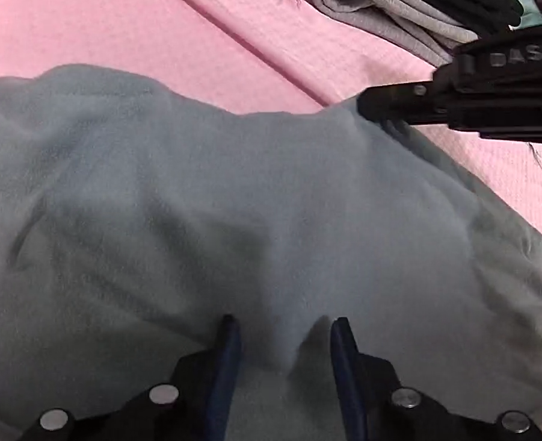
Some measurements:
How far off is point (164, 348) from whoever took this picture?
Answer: 11.3 centimetres
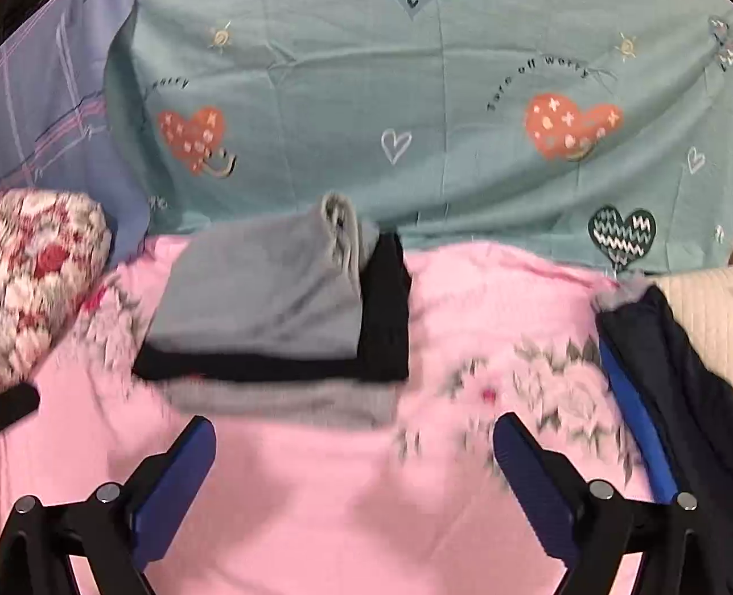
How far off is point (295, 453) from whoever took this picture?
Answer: 30.4 centimetres
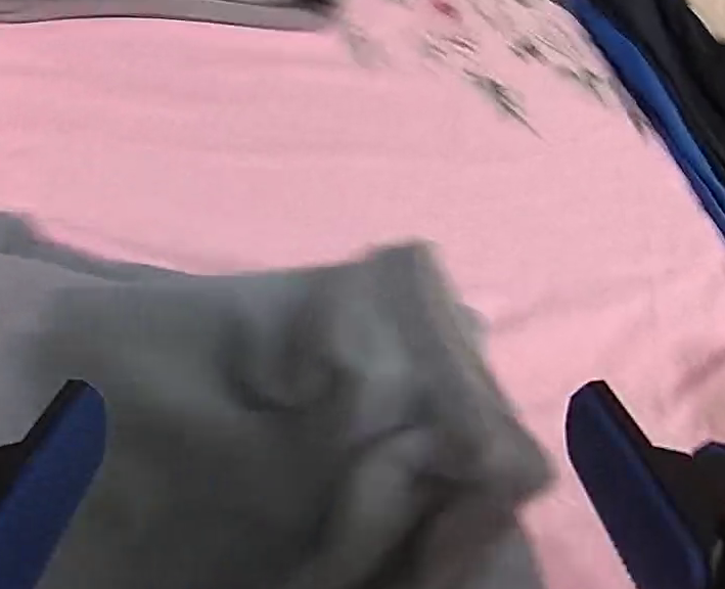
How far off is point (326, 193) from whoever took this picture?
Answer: 32.1 centimetres
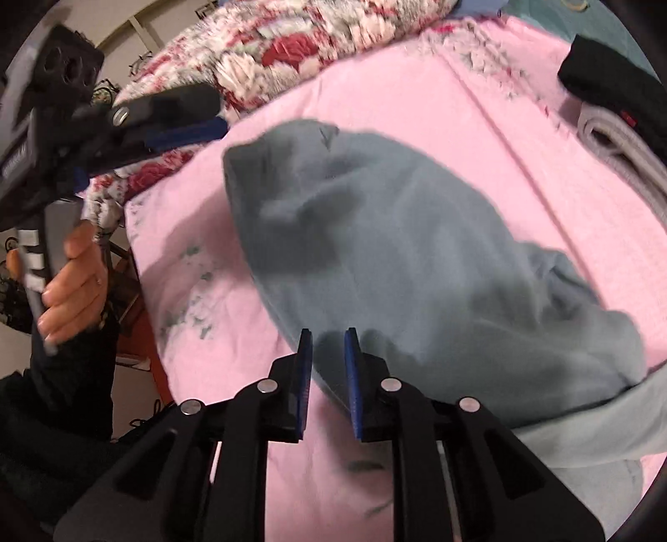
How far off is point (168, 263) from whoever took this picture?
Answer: 21.6 centimetres
